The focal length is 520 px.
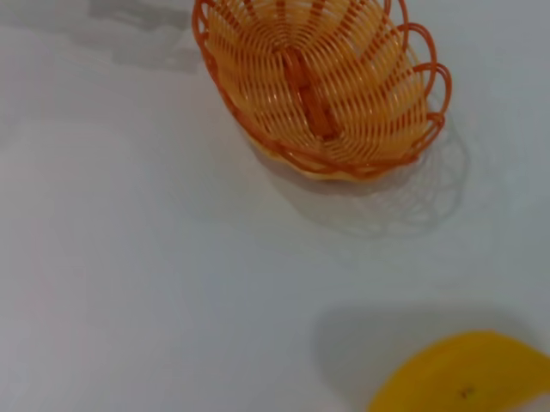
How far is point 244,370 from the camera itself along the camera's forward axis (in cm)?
23.1

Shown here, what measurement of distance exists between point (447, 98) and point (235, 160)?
119 millimetres

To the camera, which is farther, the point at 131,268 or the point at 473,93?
the point at 473,93

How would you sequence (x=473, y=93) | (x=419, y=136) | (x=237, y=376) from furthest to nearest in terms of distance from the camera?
(x=473, y=93)
(x=419, y=136)
(x=237, y=376)

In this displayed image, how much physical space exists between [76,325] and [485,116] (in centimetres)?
25.3

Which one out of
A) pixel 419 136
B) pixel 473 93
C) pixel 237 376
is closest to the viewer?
pixel 237 376

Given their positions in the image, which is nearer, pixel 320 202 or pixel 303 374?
pixel 303 374

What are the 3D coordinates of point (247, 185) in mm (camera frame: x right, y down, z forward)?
(-18, -12, 284)

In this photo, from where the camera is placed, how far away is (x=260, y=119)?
0.292m

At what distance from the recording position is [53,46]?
0.339m

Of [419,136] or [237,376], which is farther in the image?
[419,136]

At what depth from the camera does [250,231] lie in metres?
0.269

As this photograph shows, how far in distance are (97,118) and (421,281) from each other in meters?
0.204

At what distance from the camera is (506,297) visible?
0.826 ft

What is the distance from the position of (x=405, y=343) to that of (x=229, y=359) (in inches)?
3.14

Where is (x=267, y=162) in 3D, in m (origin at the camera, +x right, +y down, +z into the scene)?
(-0.007, -0.025, 0.292)

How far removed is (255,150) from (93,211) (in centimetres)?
9.3

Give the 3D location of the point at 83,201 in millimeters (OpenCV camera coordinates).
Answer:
(-104, -3, 277)

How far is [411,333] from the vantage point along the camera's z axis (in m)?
0.241

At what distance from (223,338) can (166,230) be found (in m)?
0.065

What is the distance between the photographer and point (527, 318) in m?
0.247

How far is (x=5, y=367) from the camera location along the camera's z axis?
9.06 inches

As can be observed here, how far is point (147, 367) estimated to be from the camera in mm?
231
